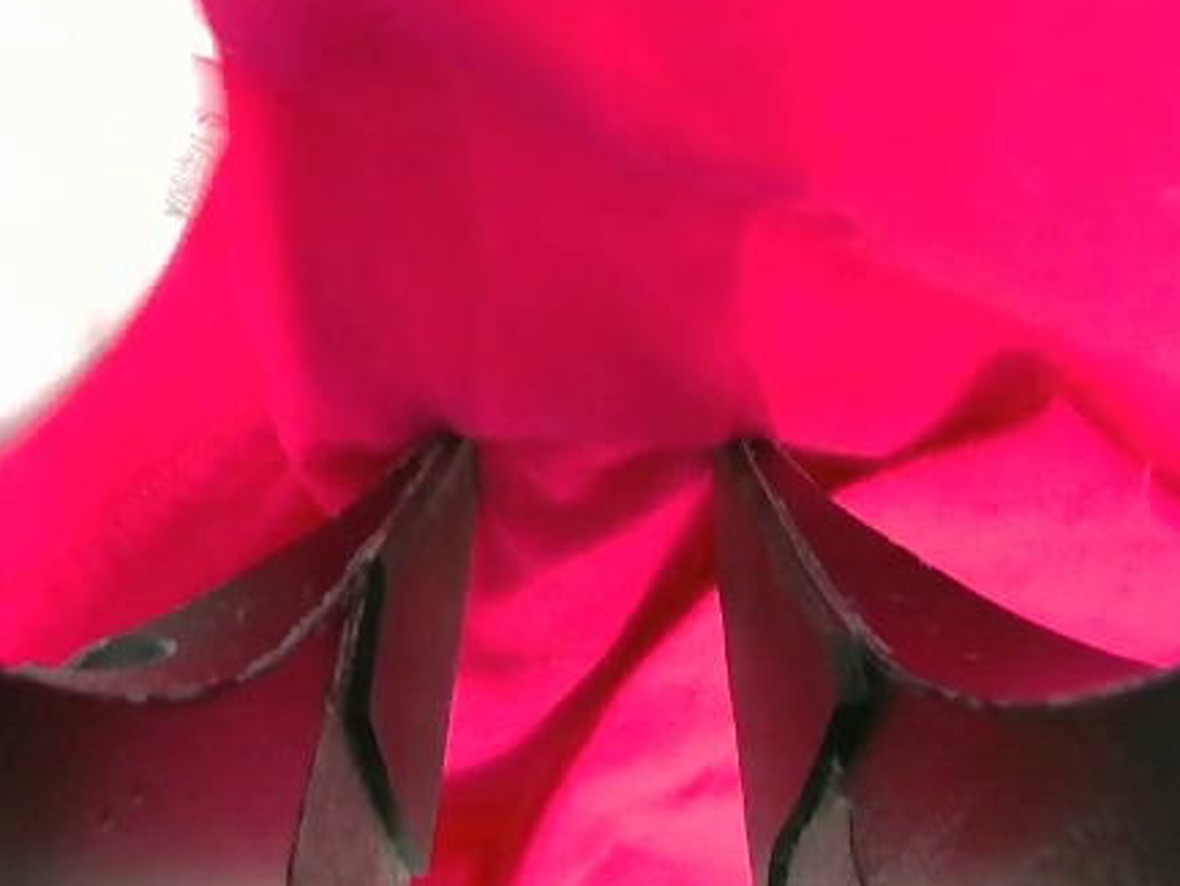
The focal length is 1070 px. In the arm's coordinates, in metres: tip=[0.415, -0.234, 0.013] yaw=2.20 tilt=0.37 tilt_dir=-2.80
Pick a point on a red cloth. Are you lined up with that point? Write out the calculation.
Red cloth: pixel (851, 55)
Going straight down, the gripper lands at: (586, 445)
Gap right in the image ≈ 0.030 m
Gap up in the image ≈ 0.056 m
Image right, in the arm's axes = (cos(yaw), sin(yaw)) = (cos(2.20), sin(2.20)) = (-0.589, 0.808)
Image up, in the arm's axes = (-sin(yaw), cos(yaw)) = (-0.808, -0.589)
Move = gap right × image right + gap up × image up = 0.030 × (-0.589, 0.808) + 0.056 × (-0.808, -0.589) = (-0.063, -0.009) m
New position = tip + move = (0.415, -0.234) + (-0.063, -0.009) = (0.352, -0.243) m
Length of the move = √((-0.063)² + (-0.009)²) = 0.064 m
Lined up (within 0.02 m)? 0.064 ≥ 0.02, so no
